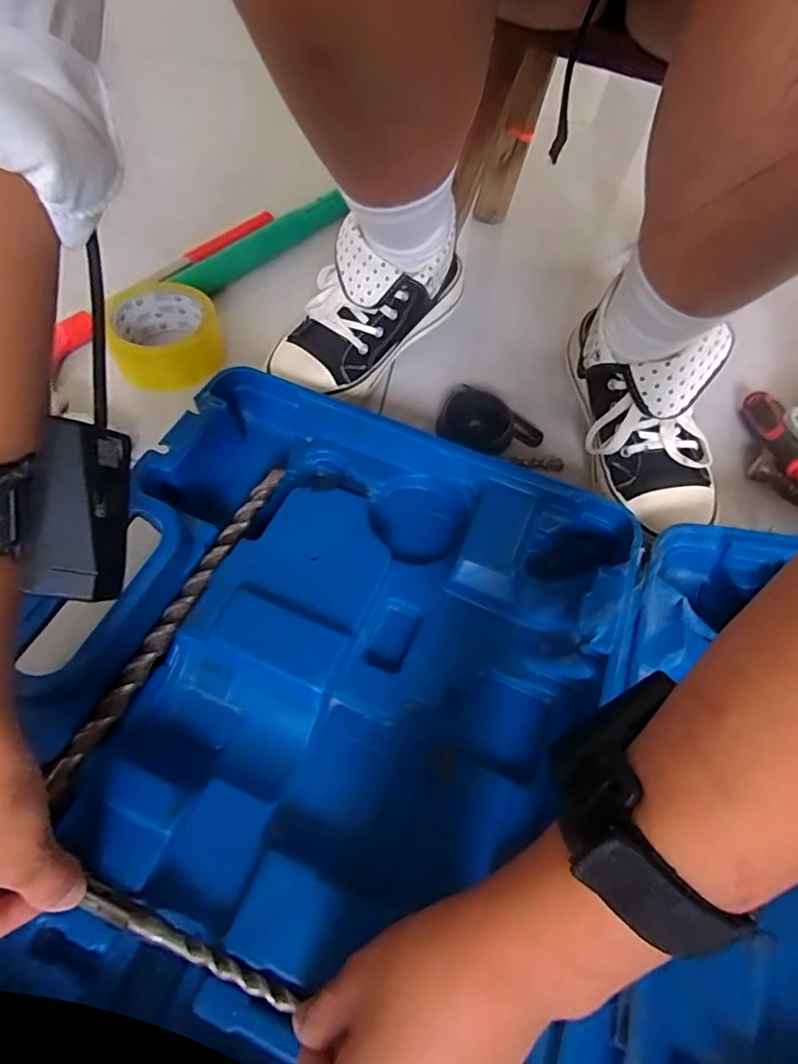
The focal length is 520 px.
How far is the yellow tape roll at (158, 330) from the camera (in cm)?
50.5
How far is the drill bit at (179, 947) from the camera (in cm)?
26.3
